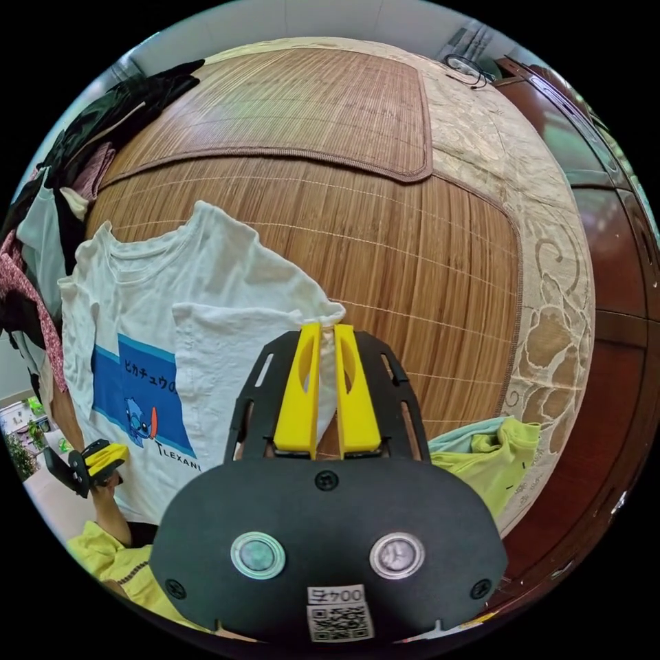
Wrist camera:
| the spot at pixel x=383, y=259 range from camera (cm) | 20 |
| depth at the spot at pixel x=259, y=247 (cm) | 17 |
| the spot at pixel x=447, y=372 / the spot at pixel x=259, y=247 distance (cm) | 26 |
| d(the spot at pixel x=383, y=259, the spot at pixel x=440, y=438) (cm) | 24 |
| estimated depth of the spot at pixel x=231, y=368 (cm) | 19 |
